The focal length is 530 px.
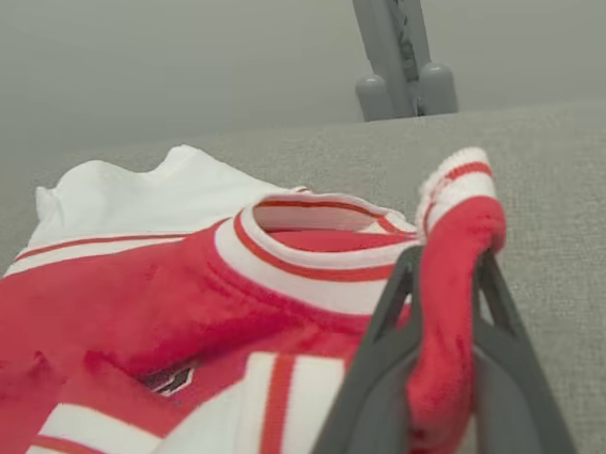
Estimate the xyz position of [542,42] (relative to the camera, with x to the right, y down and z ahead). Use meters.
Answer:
(0.257, -0.202, 0.527)

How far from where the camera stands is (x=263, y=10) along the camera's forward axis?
574 mm

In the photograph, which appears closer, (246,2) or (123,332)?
(123,332)

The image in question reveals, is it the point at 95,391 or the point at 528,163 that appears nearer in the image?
the point at 95,391

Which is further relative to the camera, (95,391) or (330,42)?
(330,42)

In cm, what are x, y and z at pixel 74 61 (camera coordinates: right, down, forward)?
(-26.2, -19.5, 67.7)

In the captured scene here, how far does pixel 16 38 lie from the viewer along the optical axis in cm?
66.9

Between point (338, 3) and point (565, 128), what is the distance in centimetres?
33.2

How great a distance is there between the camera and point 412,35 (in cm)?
56.6

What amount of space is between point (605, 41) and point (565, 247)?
15.51 inches

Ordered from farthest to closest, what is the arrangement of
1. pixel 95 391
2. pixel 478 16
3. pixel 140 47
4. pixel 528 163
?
pixel 140 47 → pixel 478 16 → pixel 528 163 → pixel 95 391

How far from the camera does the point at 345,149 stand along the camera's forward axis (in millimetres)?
342

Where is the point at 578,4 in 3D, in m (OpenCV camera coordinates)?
(0.279, -0.229, 0.484)

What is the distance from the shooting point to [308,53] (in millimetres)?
604

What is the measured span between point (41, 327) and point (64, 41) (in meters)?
0.515

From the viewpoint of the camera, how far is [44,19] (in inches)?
25.29

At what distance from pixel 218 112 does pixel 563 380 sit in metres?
0.575

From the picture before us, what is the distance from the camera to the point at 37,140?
0.784 m

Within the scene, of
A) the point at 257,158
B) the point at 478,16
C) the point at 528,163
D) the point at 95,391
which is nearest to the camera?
the point at 95,391

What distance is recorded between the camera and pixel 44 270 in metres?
0.261

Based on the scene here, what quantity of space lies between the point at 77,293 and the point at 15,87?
581 millimetres

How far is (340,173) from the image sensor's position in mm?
321

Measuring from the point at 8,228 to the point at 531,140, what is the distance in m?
0.323
